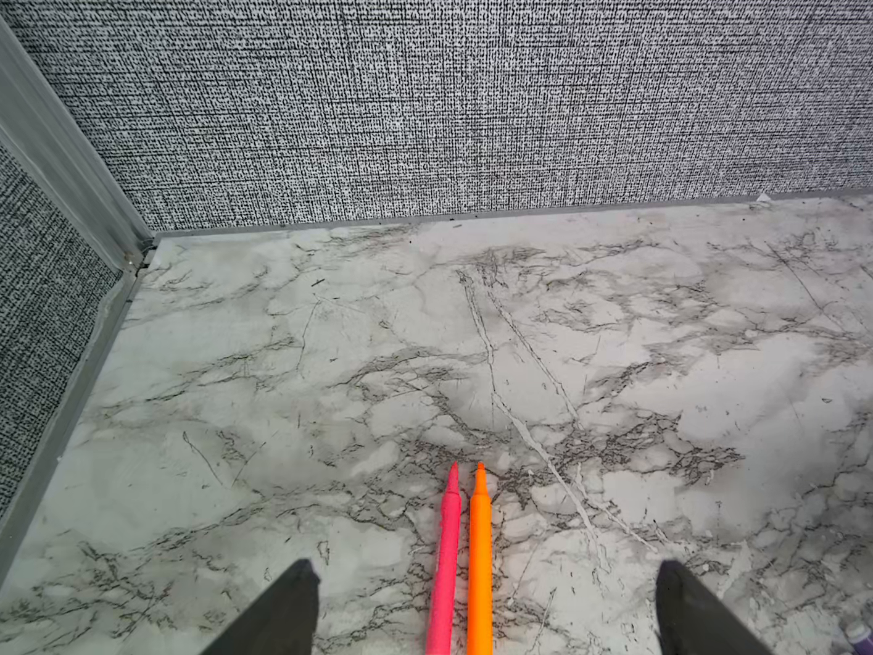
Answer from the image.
What left-right shift would put the TCP in line with the frosted cap at pixel column 857, row 629? Right: 25.2 cm.
What's the distance to the orange pen at pixel column 478, row 503 from the camera position? 30.5 cm.
Tell me how much farther the gripper must advance to line up with the frosted cap at pixel column 857, row 629. 10.4 cm.
